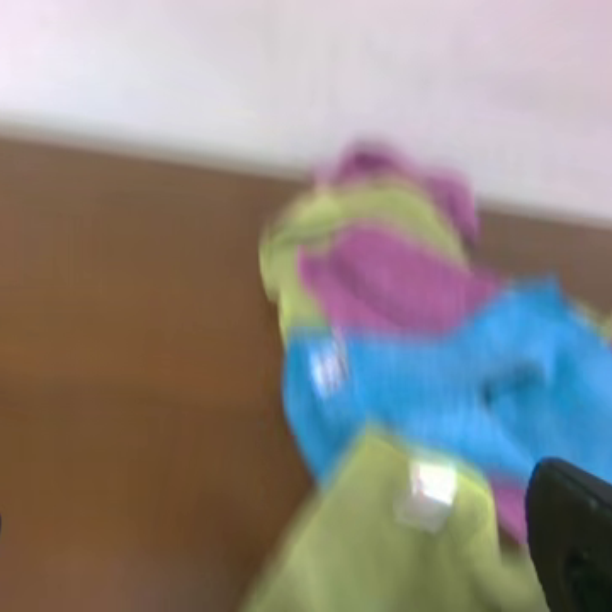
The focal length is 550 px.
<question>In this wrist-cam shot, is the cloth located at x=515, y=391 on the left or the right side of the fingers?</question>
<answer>right</answer>
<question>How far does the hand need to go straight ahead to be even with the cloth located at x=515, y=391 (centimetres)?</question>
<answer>Close to 22.0 cm.</answer>
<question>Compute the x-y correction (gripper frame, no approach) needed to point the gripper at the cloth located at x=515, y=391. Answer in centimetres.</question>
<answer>You'd move 16.4 cm to the right and 12.2 cm down.</answer>
